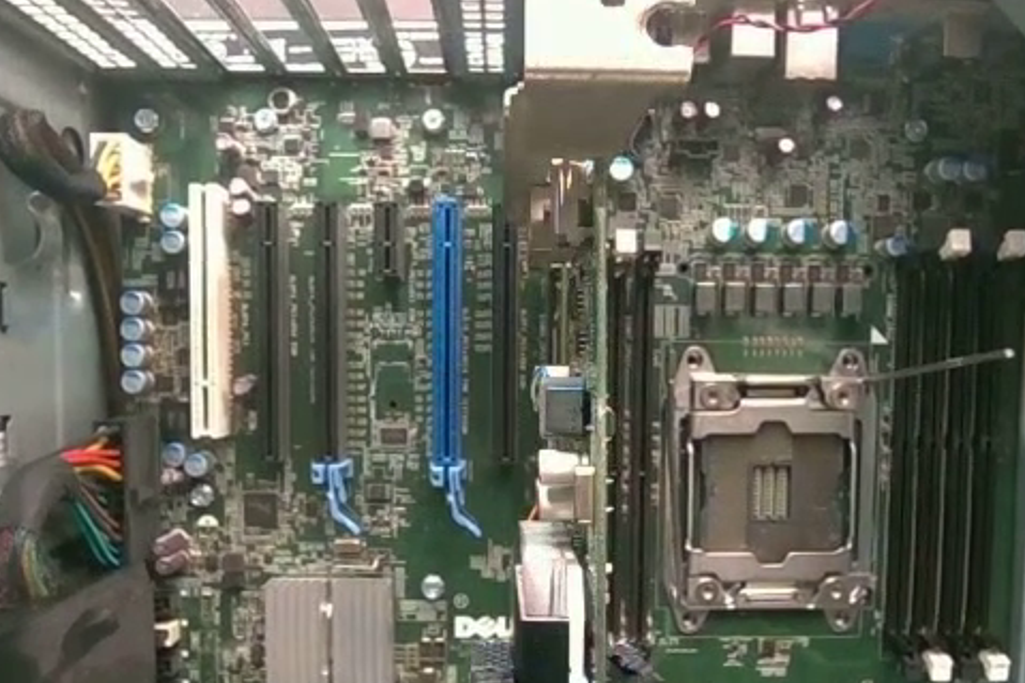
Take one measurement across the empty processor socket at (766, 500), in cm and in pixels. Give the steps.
Actual size ≈ 8.4 cm
Edge pixels: (764, 376), (768, 610)
Apparent size = √((768 - 764)² + (610 - 376)²) = 234 px
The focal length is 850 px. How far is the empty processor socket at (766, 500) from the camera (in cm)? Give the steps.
Distance from the camera = focal length × actual size / apparent size = 850 × 8.4 / 234 = 30.5 cm
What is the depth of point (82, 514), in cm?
26.0
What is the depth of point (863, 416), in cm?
30.0
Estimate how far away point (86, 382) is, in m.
0.285
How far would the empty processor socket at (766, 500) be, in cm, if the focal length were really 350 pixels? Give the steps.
Distance from the camera = focal length × actual size / apparent size = 350 × 8.4 / 234 = 12.6 cm
